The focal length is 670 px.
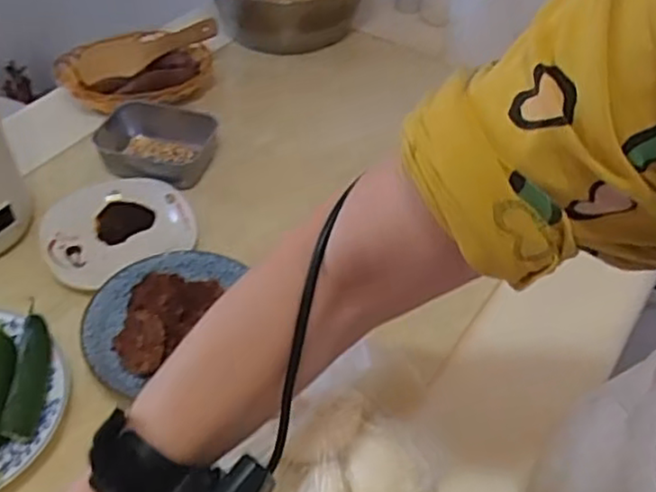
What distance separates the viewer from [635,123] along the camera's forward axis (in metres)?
0.245

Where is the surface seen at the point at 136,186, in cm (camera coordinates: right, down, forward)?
(-21.6, -6.6, 74.8)

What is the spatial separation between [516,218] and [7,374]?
45.1 centimetres

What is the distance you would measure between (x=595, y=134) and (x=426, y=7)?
0.894 metres

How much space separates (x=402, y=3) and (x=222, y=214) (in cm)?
51.0

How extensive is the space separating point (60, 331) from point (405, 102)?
20.94 inches

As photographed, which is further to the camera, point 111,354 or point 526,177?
point 111,354

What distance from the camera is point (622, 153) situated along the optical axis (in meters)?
0.253

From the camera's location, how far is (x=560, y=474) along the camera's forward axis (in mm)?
459

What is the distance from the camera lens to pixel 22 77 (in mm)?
1636

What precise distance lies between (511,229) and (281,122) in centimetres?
62.6

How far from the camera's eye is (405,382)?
512 mm

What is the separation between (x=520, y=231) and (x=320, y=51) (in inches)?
30.85

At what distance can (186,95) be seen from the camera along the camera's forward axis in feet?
2.829

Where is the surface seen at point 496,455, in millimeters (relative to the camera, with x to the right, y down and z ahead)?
(163, 204, 642)

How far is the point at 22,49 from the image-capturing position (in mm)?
1583

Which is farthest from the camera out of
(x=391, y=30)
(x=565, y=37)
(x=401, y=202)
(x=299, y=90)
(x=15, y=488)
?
(x=391, y=30)

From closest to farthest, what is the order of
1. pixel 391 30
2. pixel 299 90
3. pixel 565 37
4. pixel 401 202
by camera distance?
pixel 565 37 → pixel 401 202 → pixel 299 90 → pixel 391 30

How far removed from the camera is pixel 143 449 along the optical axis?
32.2 cm

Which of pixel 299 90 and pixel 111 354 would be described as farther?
pixel 299 90

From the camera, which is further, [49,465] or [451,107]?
[49,465]

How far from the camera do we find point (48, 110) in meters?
0.804

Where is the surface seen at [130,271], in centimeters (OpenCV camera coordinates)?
(-19.2, 2.6, 63.7)
